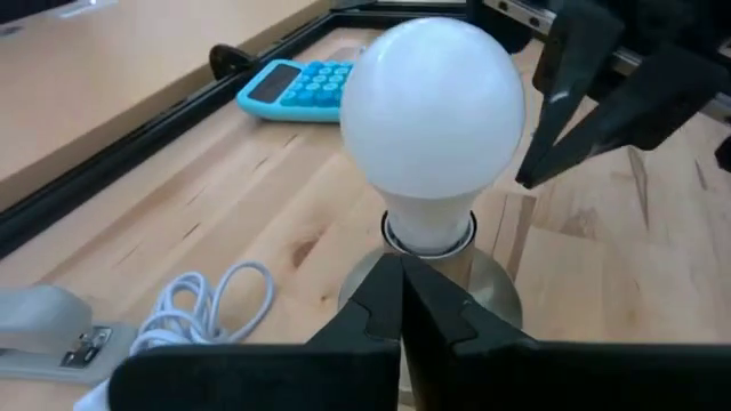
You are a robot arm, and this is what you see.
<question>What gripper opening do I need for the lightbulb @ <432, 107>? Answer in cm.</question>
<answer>5.4</answer>
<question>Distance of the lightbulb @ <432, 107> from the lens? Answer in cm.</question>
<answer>9.9</answer>
